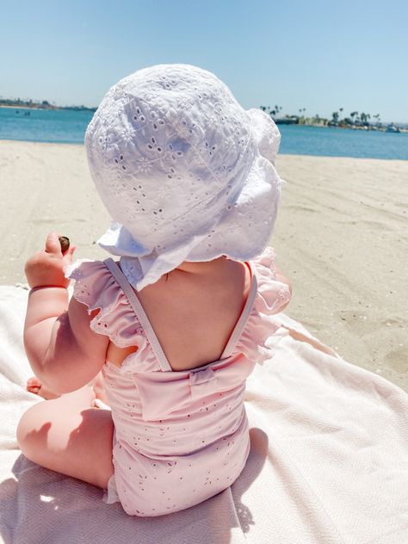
depth of the baby seen at (158, 299)
71.3 centimetres
How far is it from the pink swimsuit seen at (170, 403) over to the white eyelet sun hat seen at (182, 171)?
24.2 centimetres
Point (321, 414) or the pink swimsuit seen at (170, 403), farther from camera?
point (321, 414)
Find the depth of the white eyelet sun hat seen at (182, 171).
64.4 centimetres
